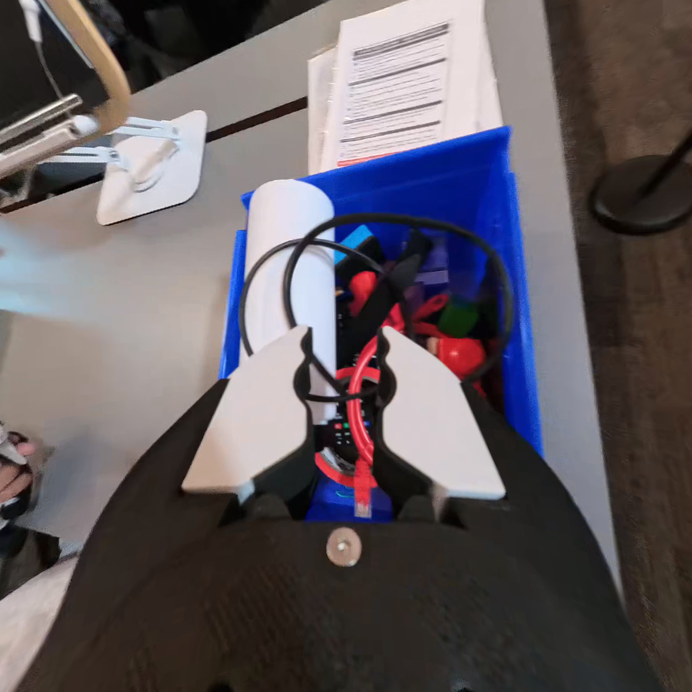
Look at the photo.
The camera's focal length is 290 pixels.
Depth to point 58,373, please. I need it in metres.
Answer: 0.466 m, roughly.
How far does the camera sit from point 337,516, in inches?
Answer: Roughly 9.9 in from the viewpoint.
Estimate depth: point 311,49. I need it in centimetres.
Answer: It's about 41.4 cm away.
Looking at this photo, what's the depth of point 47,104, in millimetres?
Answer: Depth: 301 mm.
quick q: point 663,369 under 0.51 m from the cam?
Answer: No.
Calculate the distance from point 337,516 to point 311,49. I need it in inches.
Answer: I'd say 23.4 in.
